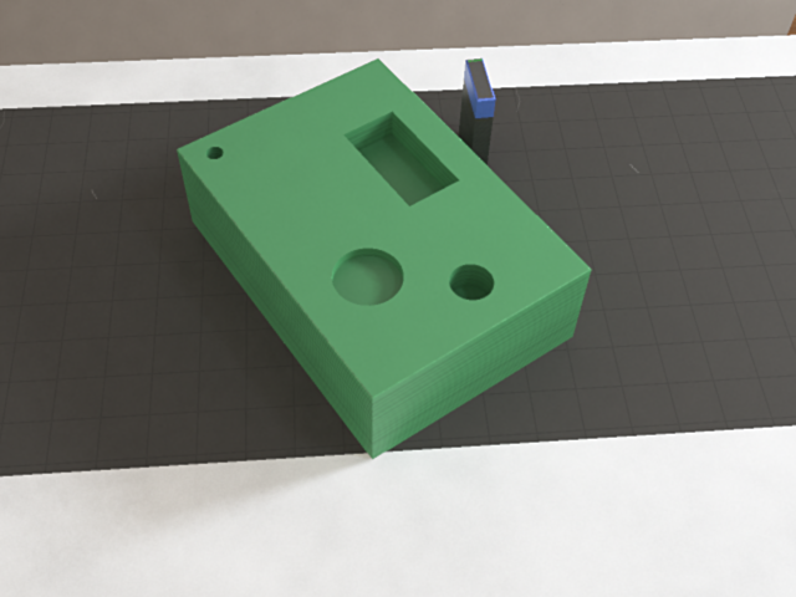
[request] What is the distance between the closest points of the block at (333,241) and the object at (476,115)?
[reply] approximately 2.5 centimeters
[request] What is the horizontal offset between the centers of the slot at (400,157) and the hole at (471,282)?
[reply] approximately 8.8 centimeters
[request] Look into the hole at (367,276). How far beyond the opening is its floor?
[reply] approximately 0.6 centimeters
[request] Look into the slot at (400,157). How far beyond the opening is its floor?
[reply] approximately 1.8 centimeters
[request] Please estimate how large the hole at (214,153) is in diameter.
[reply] approximately 0.9 centimeters
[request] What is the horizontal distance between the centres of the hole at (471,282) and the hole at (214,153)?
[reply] approximately 15.5 centimeters
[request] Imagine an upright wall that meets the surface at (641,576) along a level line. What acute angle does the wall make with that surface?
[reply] approximately 90 deg
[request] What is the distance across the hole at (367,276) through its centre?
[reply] approximately 3.5 centimeters
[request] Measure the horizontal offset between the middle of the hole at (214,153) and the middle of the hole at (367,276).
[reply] approximately 11.4 centimeters
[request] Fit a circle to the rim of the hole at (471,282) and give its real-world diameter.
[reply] approximately 2.2 centimeters
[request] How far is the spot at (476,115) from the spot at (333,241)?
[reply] approximately 12.6 centimeters
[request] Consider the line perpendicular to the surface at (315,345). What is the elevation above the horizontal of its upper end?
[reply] approximately 0 deg
